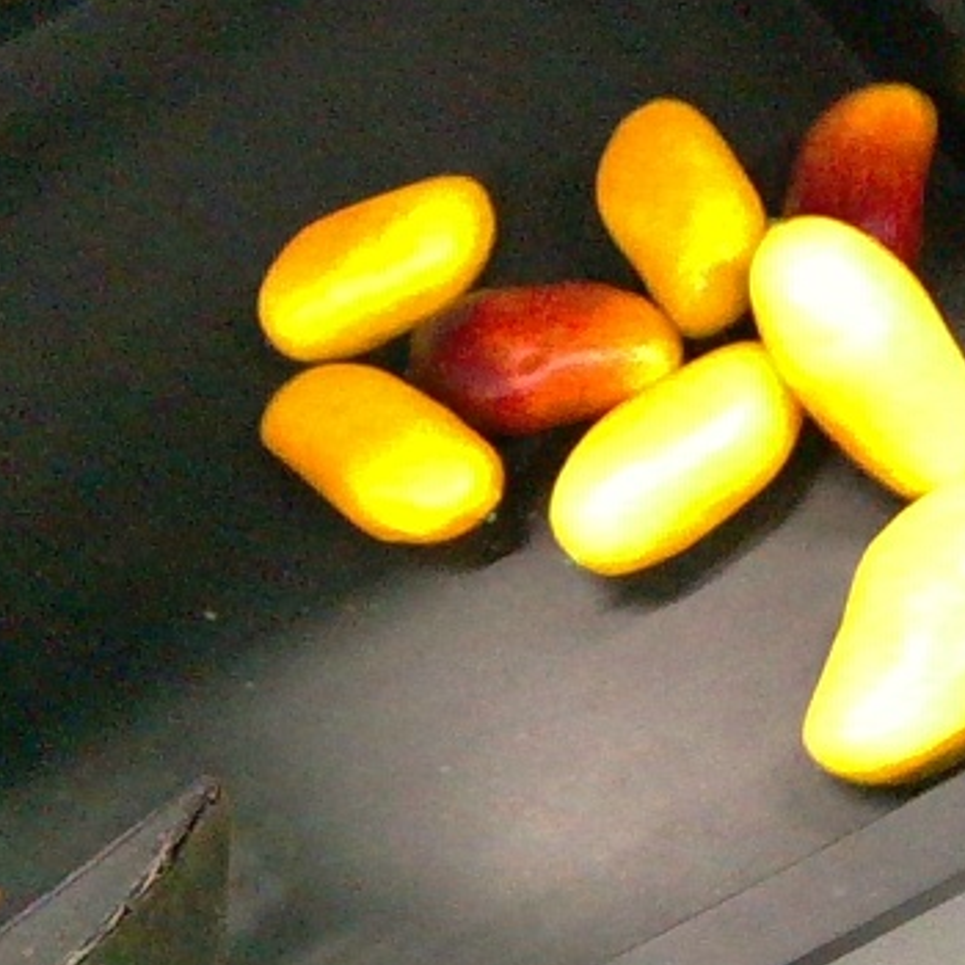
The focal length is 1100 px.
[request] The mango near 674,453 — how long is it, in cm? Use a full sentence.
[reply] The object referred to as the mango near 674,453 is roughly 10.1 cm long.
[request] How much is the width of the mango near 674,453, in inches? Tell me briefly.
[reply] The mango near 674,453 measures 2.4 in across.
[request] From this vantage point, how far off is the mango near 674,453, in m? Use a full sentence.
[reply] Seen from the camera, the mango near 674,453 lies at a depth of 0.398 m.
